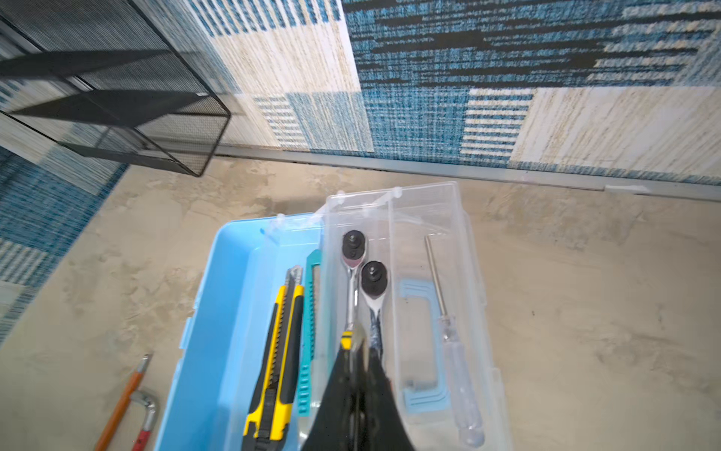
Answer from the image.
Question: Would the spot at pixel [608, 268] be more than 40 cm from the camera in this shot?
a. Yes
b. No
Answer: b

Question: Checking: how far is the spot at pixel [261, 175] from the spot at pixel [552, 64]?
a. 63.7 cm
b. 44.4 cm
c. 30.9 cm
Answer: b

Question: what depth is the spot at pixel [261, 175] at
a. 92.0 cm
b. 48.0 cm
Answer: b

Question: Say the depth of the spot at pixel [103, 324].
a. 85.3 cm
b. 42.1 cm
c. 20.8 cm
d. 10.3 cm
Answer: b

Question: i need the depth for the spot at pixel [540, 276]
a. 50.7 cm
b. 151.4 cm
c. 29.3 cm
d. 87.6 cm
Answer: c

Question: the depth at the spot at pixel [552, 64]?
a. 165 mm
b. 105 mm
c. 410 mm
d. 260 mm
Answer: d

